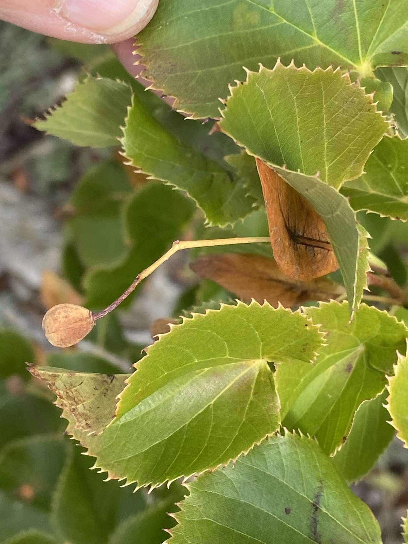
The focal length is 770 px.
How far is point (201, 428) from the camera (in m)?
0.14
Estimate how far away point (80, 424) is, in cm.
13.4
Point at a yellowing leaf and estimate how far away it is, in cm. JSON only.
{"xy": [202, 392], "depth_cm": 14.0}
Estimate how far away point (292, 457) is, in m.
0.14
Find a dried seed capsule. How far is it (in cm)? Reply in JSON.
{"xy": [67, 324], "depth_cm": 12.7}
